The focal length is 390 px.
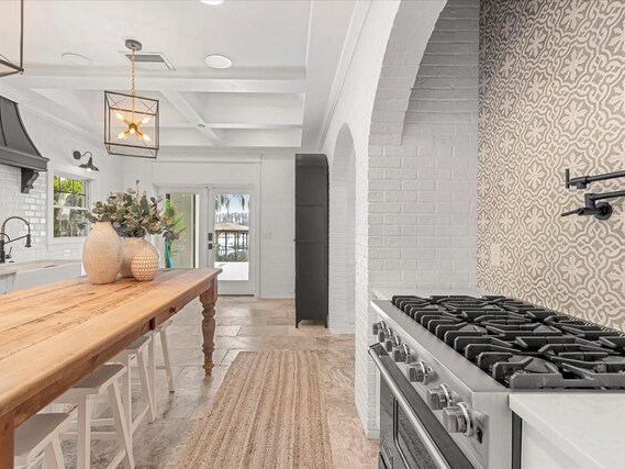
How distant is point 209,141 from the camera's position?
21.2 feet

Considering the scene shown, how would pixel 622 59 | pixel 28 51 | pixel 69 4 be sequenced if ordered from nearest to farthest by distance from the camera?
pixel 622 59 → pixel 69 4 → pixel 28 51

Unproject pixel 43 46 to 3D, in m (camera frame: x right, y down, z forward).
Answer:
(-2.28, -1.59, 3.23)

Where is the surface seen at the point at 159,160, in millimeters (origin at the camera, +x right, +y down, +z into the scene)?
(-2787, -1343, 7020)

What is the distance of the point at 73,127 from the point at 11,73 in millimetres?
4238

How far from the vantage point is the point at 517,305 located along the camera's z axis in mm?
1688

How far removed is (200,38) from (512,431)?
11.0 feet

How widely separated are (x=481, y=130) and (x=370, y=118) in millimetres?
680

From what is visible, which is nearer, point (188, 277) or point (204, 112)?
point (188, 277)

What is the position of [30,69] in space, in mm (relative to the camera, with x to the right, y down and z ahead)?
(-2675, -1561, 3610)

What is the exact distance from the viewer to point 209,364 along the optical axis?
128 inches

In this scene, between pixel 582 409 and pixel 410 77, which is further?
pixel 410 77

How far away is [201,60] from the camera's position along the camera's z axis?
11.6ft

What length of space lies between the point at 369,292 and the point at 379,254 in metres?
0.24

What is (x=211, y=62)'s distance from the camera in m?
3.56

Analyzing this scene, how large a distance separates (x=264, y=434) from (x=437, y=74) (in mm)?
2430

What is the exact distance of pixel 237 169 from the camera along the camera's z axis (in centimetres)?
711

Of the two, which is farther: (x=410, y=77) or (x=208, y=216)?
(x=208, y=216)

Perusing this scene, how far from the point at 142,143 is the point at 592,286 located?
10.8ft

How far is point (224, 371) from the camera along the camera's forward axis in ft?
11.1

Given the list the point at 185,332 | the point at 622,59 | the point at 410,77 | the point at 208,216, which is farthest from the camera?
the point at 208,216

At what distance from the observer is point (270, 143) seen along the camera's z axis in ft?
21.4

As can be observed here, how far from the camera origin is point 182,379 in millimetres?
3194
